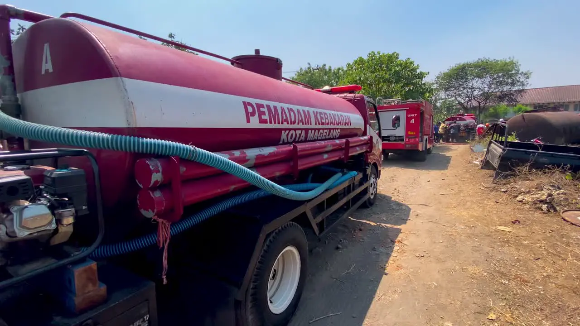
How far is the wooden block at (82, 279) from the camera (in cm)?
145.7
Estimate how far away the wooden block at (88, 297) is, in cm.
146.6
